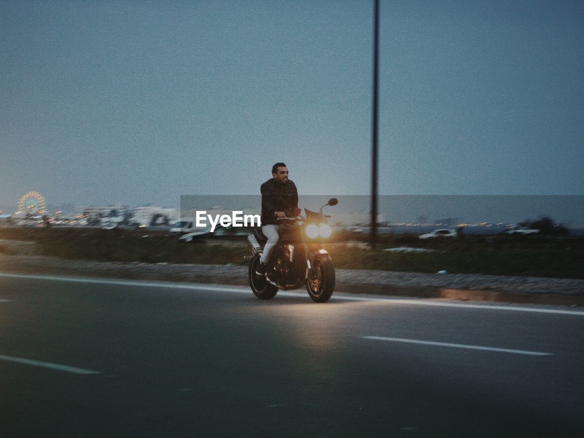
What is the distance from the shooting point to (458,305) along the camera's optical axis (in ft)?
44.0

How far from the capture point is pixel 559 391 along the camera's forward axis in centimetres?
692

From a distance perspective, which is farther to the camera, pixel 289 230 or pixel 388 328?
pixel 289 230

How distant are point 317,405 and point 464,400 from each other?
3.67 ft

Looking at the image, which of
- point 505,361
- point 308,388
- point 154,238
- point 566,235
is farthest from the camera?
point 154,238

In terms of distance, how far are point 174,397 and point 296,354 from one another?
7.17 feet

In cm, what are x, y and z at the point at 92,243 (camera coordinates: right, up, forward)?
(-705, -85, 3088)

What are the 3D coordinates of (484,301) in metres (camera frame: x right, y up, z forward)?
(3.07, -1.31, 14.08)

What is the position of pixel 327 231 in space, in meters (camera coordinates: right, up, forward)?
(0.55, -0.20, 13.35)

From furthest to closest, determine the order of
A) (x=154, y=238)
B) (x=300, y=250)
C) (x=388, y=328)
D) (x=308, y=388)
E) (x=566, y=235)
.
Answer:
(x=154, y=238) > (x=566, y=235) > (x=300, y=250) > (x=388, y=328) > (x=308, y=388)

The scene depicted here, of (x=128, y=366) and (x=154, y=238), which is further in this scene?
(x=154, y=238)

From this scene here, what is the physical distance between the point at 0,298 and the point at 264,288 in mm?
4421

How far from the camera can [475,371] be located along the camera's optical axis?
7.79 meters

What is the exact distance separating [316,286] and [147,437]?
26.8ft

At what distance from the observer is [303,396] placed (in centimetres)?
669

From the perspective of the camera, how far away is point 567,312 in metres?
12.3

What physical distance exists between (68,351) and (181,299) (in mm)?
5672

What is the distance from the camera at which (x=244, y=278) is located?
57.5 ft

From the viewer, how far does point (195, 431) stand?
567cm

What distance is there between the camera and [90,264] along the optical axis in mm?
21725

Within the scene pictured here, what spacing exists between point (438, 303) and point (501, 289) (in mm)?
1295

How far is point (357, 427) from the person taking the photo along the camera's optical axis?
5745mm
